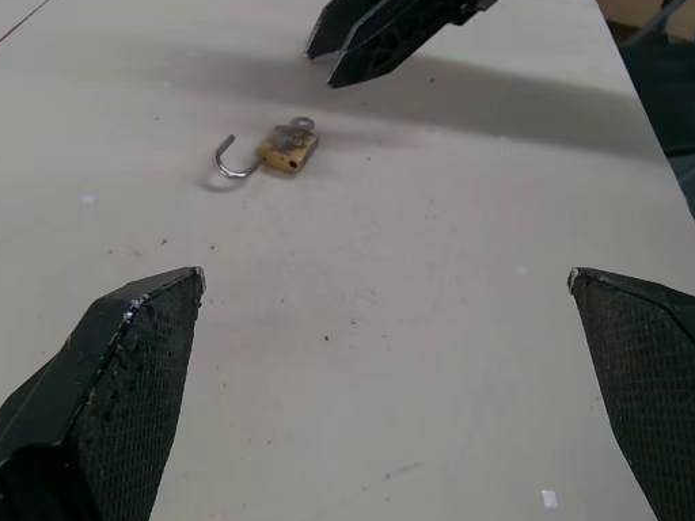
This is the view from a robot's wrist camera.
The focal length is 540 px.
Operator: Give me the range from the camera to the padlock at pixel (285,149). Tell me briefly.
Robot: Approximately 0.242 metres.
Operator: camera to the spot at (603,314) distance pls
Tell me briefly.
Robot: About 0.092 metres from the camera.
Operator: How far does the spot at (365,120) sit from the padlock at pixel (285,149)? Answer in a sentence.
Robot: My estimate is 0.056 metres.
Operator: How much distance lies between the spot at (64,220) and the spot at (603,314), point to point? Answer in a sentence.
Robot: I'd say 0.194 metres.
Operator: I want to know how far the spot at (445,304) is from the camera. Tell me briefly.
Robot: Close to 0.209 metres.
Operator: How far away does the spot at (335,10) sit from the point where this was shot? Answer in a sentence.
Robot: That's 0.289 metres.
